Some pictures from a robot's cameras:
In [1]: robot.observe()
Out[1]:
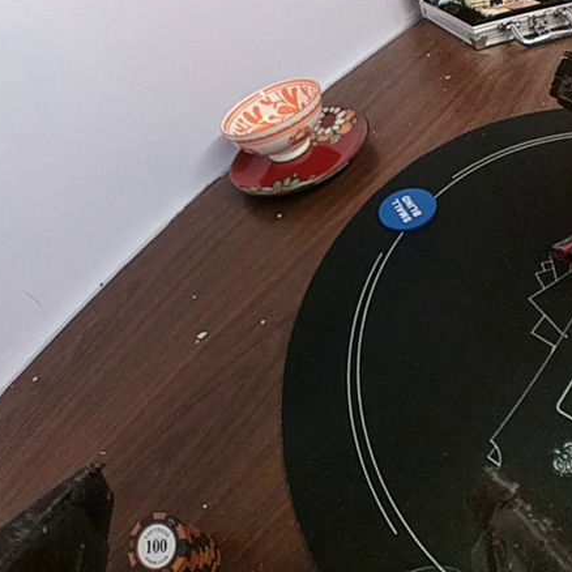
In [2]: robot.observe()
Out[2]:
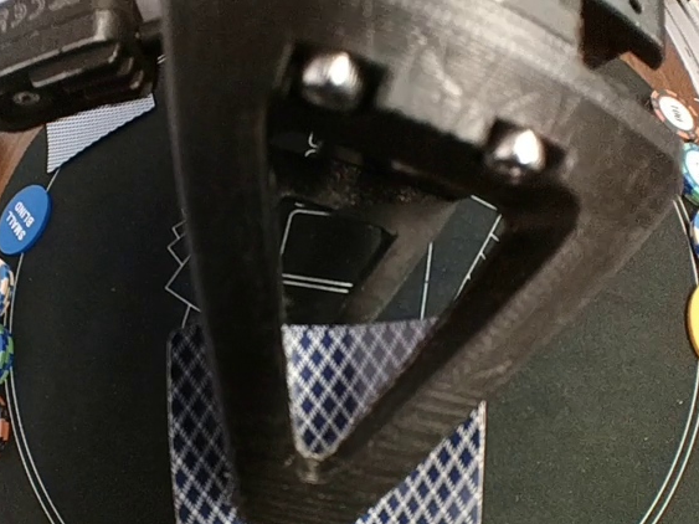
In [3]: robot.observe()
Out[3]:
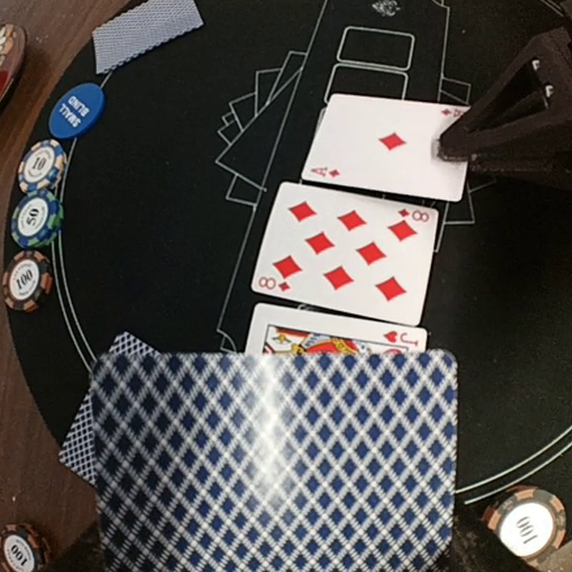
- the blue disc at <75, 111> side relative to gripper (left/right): left
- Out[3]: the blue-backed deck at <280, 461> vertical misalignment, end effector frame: up: 3.7 centimetres
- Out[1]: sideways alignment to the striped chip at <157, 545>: left: 7.1 centimetres
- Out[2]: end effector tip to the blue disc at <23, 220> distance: 25.1 centimetres
